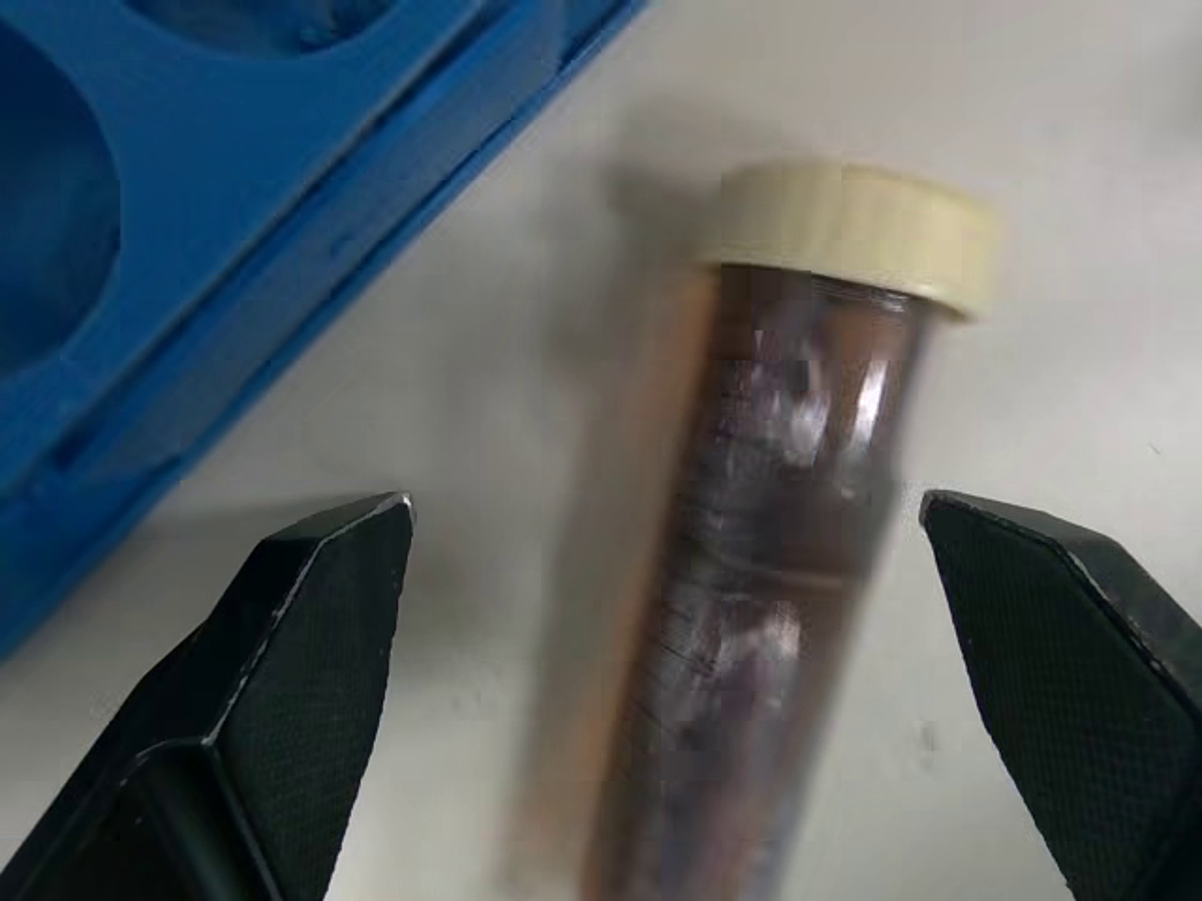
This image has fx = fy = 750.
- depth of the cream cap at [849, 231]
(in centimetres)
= 8.6
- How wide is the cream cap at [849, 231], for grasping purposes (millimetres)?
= 14
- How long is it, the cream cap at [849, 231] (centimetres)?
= 3.6
